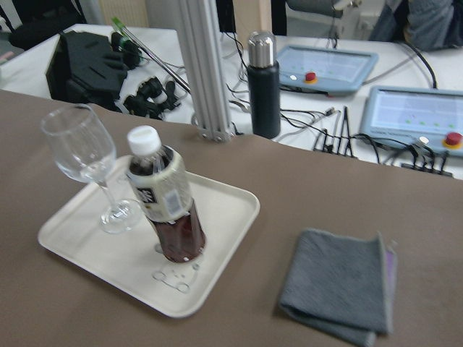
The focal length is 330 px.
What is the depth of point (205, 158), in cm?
62.6
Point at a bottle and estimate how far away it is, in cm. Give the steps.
Location: (156, 173)
Opposite edges: (143, 202), (188, 183)
Size in pixels = √((188 − 143)² + (202 − 183)²) = 49 px
Actual size ≈ 5.6 cm
Distance = focal length × actual size ÷ size in pixels = 330 × 5.6 ÷ 49 = 37.7 cm
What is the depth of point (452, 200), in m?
0.49
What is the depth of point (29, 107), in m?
0.86
